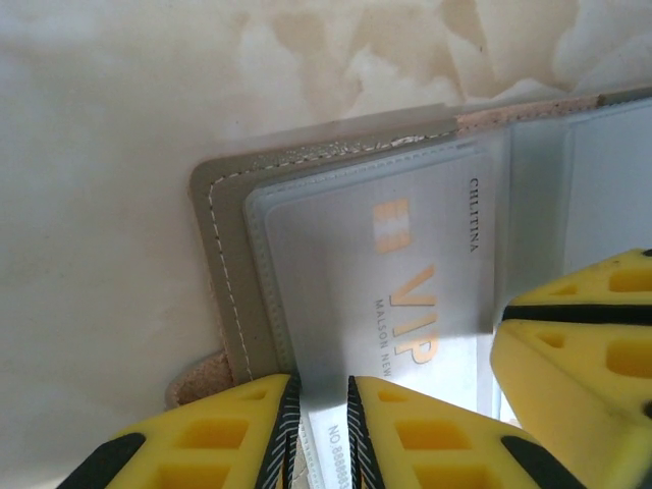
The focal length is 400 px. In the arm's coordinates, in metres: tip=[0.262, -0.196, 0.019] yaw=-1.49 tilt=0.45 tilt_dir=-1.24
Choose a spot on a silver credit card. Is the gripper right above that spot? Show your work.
Silver credit card: at (408, 265)
Spot straight below the gripper: (320, 391)
Error right in the picture ≈ 0.021 m
Error up in the picture ≈ 0.028 m
Picture right, in the arm's axes = (cos(yaw), sin(yaw)) = (cos(-1.49), sin(-1.49)) = (0.081, -0.997)
Picture up, in the arm's axes = (-sin(yaw), cos(yaw)) = (0.997, 0.081)
Move = error right × picture right + error up × picture up = 0.021 × (0.081, -0.997) + 0.028 × (0.997, 0.081) = (0.030, -0.019) m
Target = tip + move = (0.262, -0.196) + (0.030, -0.019) = (0.292, -0.215) m
Distance to move = √(0.030² + (-0.019)²) = 0.036 m
Lined up (within 0.02 m)? 0.036 ≥ 0.02, so no
